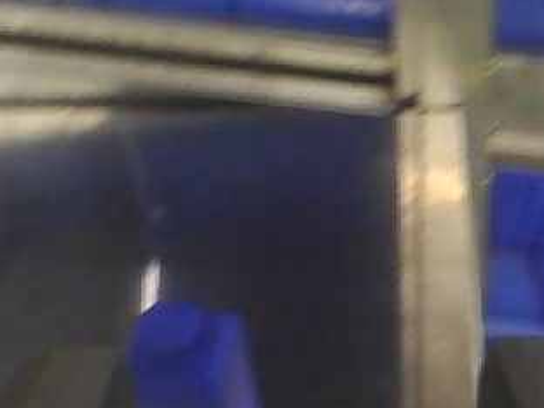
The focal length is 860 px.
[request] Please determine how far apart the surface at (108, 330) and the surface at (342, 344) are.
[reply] 12.2 cm
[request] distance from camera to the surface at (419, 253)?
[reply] 47.8 cm
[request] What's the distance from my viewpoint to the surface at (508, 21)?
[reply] 62.6 cm
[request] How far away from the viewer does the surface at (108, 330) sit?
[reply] 45.5 cm
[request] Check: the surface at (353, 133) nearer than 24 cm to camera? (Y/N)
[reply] N
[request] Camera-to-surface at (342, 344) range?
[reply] 43.4 cm
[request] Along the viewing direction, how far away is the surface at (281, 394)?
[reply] 41.3 cm
